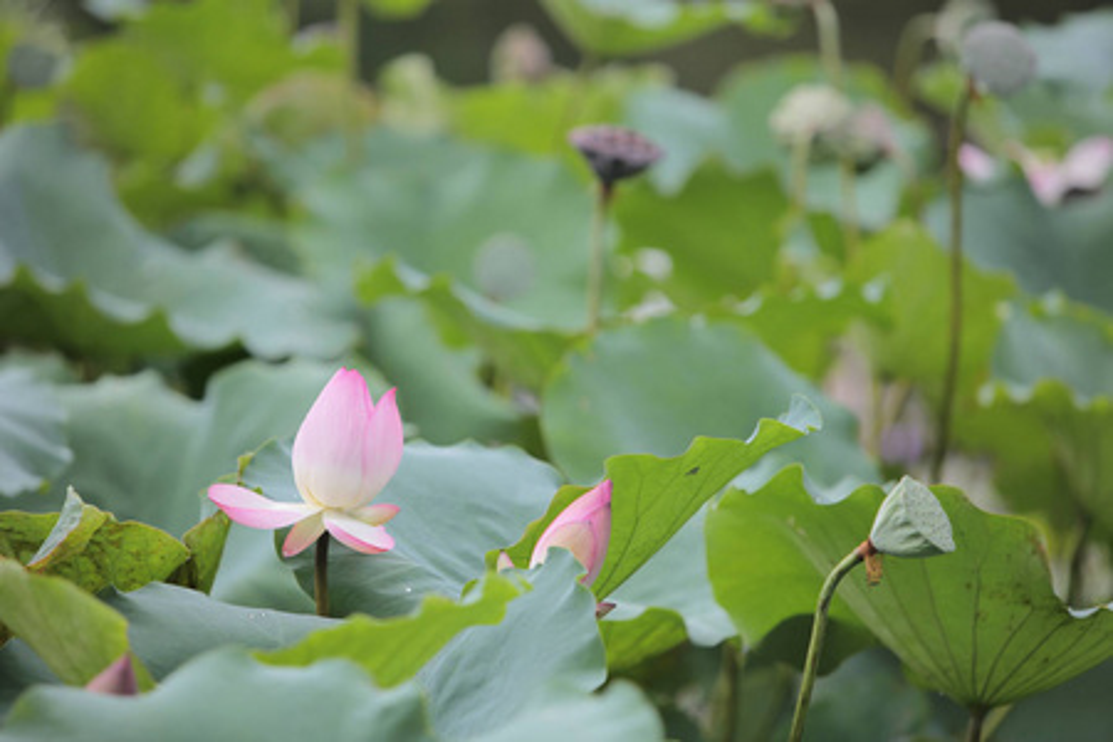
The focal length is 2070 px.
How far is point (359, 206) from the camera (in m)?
2.844
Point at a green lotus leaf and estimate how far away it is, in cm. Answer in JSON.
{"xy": [669, 490], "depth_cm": 162.9}
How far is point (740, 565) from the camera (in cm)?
178.1
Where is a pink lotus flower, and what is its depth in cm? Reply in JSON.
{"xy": [332, 473], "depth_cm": 156.0}
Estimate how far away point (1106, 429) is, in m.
2.138
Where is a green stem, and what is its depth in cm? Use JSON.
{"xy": [953, 278], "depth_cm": 226.1}
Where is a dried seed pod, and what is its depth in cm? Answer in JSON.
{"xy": [614, 152], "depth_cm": 215.1}
